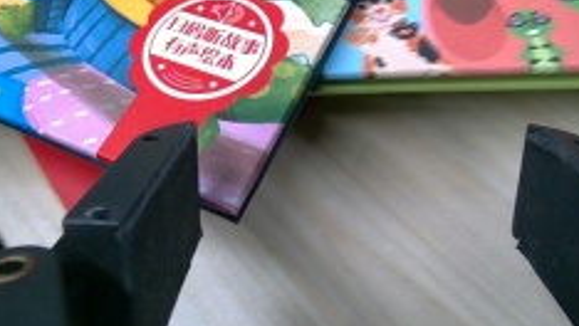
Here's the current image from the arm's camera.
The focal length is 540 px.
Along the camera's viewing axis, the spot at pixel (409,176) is 14.2 cm out.
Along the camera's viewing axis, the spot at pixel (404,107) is 15.2 cm out.
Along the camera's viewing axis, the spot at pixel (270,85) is 12.2 cm out.
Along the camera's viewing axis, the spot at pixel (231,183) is 9.7 cm out.
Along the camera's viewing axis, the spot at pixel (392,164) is 14.4 cm out.
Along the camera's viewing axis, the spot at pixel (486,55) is 12.0 cm out.
